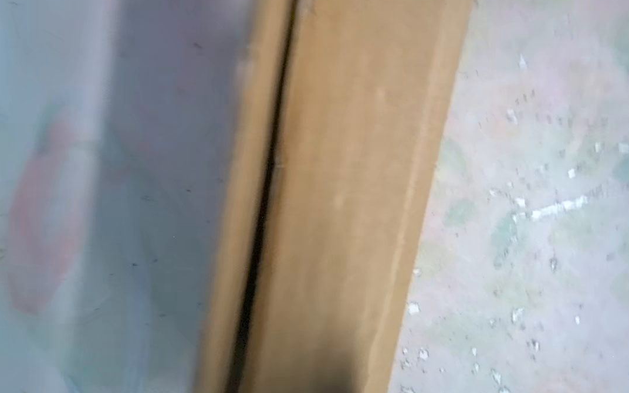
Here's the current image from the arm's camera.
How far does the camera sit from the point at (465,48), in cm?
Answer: roughly 27 cm
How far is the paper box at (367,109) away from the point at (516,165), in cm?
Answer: roughly 20 cm
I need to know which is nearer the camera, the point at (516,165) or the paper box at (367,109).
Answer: the paper box at (367,109)
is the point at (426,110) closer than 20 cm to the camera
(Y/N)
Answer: Y
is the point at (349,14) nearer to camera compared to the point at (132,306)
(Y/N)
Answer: Y
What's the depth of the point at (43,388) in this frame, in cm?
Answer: roughly 33 cm
